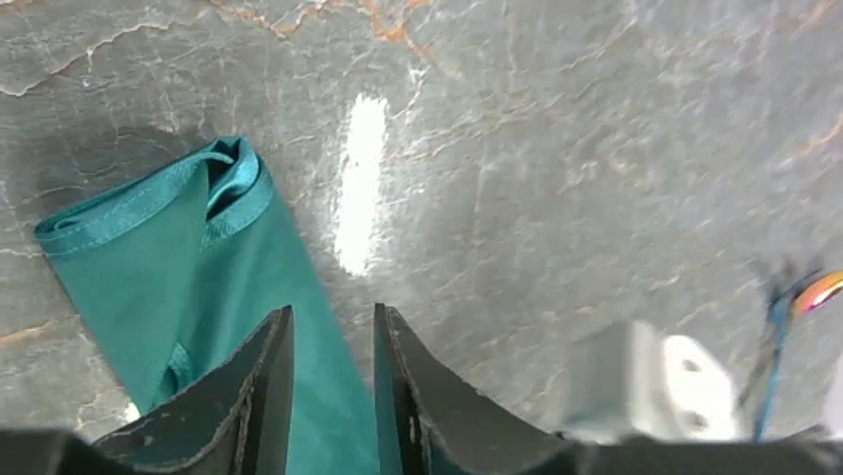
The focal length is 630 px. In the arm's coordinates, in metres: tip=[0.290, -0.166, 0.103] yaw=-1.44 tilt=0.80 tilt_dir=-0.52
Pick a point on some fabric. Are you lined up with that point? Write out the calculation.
Fabric: pixel (175, 260)
Spot straight below the gripper: (219, 250)
Gap right in the image ~ -0.016 m
Gap up in the image ~ 0.000 m
Image right, in the arm's axes = (cos(yaw), sin(yaw)) = (cos(-1.44), sin(-1.44)) = (0.130, -0.991)
Image up, in the arm's axes = (-sin(yaw), cos(yaw)) = (0.991, 0.130)
Move = gap right * image right + gap up * image up = -0.016 * (0.130, -0.991) + 0.000 * (0.991, 0.130) = (-0.002, 0.016) m
Target = tip + move = (0.290, -0.166) + (-0.002, 0.016) = (0.288, -0.150) m
Distance to move = sqrt((-0.002)**2 + 0.016**2) = 0.016 m
Lined up (within 0.02 m)? 0.016 < 0.02, so yes
